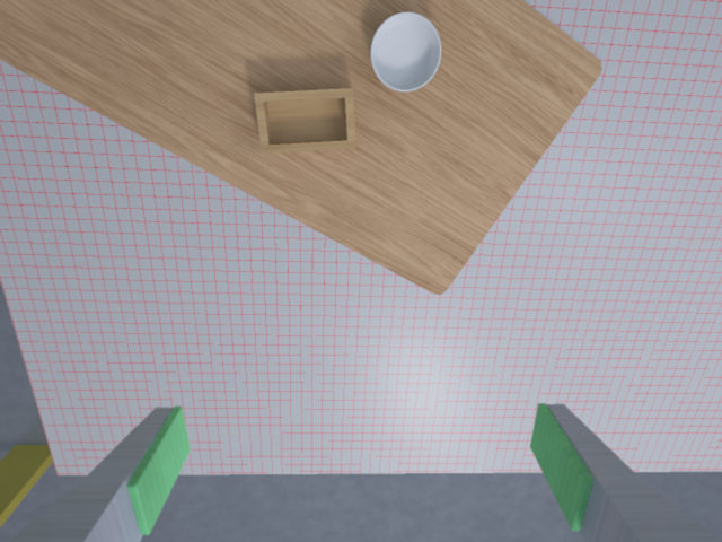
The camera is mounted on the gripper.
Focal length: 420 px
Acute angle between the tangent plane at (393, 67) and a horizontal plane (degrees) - 0 deg
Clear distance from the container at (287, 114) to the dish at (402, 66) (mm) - 26mm
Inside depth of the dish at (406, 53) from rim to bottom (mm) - 20mm
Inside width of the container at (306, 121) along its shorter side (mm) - 40mm
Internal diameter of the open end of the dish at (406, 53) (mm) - 64mm
